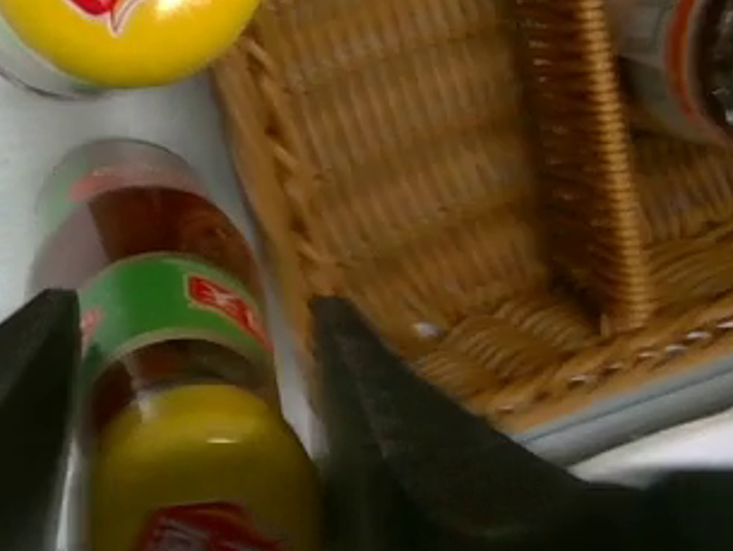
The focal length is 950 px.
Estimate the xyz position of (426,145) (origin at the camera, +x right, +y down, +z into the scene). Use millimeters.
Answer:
(19, -43, 314)

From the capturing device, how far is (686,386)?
387 millimetres

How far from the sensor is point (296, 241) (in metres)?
0.25

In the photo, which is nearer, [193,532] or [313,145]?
[193,532]

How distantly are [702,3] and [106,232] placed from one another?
6.70 inches

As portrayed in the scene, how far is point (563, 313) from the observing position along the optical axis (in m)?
0.32

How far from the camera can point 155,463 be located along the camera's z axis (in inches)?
4.51

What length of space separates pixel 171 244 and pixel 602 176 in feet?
0.48

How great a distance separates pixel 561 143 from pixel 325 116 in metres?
0.07

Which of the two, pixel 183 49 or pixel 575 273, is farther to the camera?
pixel 575 273

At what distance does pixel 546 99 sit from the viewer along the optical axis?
0.993 ft

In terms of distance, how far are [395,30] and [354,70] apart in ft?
0.06

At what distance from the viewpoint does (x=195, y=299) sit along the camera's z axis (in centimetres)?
15.5

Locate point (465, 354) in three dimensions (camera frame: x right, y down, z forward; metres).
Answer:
(0.030, 0.025, 0.312)

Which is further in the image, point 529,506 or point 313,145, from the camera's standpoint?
point 313,145

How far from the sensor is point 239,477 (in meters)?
0.12

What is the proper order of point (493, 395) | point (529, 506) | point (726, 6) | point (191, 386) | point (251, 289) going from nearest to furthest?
point (529, 506), point (191, 386), point (251, 289), point (726, 6), point (493, 395)

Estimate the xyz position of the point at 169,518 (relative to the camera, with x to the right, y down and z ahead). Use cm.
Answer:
(-2.4, 3.0, 11.6)

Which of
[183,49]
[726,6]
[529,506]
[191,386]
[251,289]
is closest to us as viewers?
[529,506]

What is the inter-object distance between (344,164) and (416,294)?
0.05 m

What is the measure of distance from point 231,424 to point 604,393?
0.20 metres

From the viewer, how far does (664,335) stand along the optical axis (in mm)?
298

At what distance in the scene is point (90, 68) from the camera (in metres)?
0.10
